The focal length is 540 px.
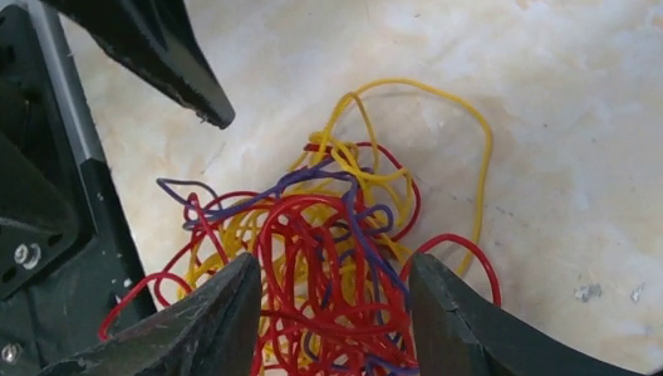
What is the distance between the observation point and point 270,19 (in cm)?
28.3

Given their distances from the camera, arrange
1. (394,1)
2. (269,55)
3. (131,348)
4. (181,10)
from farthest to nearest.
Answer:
(269,55)
(394,1)
(181,10)
(131,348)

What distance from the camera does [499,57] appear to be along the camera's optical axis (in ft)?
0.73

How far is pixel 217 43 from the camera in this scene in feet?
0.97

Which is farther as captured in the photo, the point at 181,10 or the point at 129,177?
the point at 129,177

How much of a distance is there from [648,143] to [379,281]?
10.7 centimetres

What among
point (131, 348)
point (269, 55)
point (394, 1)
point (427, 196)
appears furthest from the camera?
point (269, 55)

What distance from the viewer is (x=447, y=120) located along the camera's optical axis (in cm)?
22.4

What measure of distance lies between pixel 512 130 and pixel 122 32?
144mm

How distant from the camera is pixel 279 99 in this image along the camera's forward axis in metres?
0.27

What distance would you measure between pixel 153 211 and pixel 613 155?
0.21 metres

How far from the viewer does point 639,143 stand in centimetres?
18.9

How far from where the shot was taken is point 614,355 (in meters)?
0.17

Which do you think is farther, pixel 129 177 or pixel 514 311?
pixel 129 177

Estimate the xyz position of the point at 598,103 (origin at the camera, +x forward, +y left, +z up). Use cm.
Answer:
(19.9, -10.0, 3.1)

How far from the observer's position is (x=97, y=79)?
0.33 meters

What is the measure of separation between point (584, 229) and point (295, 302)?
109 mm

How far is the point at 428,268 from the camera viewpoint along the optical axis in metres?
0.13

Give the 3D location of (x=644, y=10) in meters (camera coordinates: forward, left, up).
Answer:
(0.201, -0.119, 0.067)

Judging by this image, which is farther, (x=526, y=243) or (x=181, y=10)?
(x=526, y=243)

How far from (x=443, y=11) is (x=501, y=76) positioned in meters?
0.04

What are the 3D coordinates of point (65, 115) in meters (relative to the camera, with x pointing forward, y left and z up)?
(0.329, 0.158, 0.043)

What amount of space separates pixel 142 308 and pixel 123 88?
13.0cm
